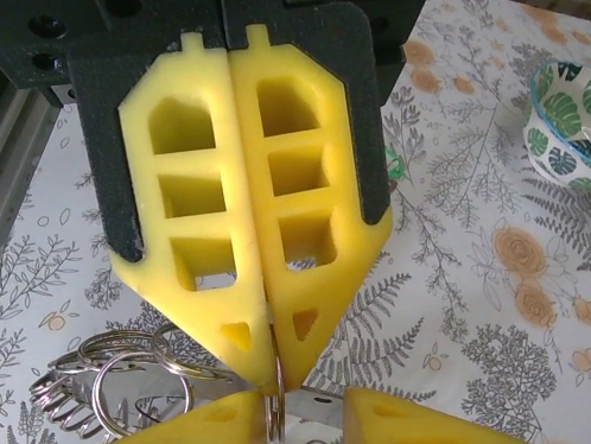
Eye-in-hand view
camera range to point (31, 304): 23.2 centimetres
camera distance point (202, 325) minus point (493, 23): -42.1 centimetres
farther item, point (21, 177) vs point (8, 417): point (21, 177)
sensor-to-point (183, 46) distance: 8.0 centimetres
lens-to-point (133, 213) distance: 7.9 centimetres
